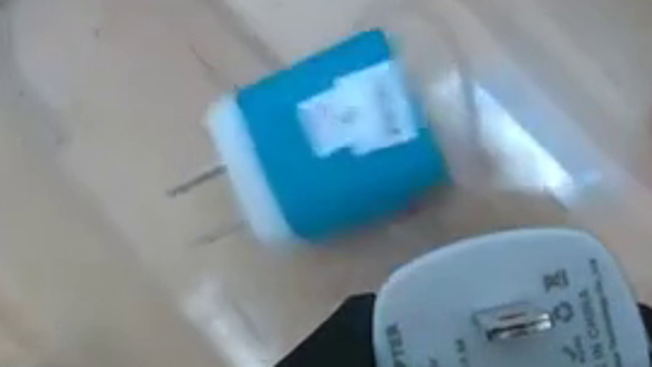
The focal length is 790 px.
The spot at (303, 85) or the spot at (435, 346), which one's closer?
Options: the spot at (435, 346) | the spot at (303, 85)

the spot at (435, 346)

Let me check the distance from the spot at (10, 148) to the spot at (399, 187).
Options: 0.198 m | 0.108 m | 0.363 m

0.108 m

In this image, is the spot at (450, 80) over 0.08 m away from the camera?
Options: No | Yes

Yes

